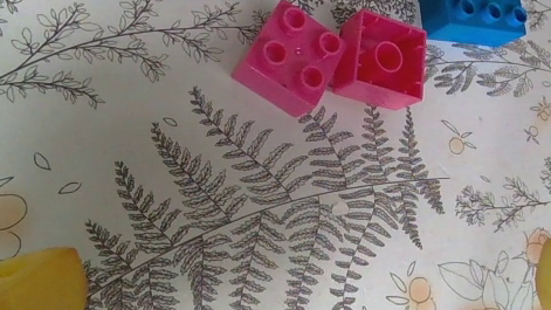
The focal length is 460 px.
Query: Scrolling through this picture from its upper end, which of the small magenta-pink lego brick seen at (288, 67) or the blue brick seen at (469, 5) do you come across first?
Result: The blue brick
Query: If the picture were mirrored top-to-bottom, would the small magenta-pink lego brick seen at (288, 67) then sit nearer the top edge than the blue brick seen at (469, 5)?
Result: Yes
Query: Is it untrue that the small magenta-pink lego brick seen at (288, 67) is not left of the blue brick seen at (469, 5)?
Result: Yes
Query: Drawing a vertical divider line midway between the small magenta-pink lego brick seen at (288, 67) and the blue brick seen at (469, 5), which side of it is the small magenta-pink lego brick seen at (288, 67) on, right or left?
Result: Left
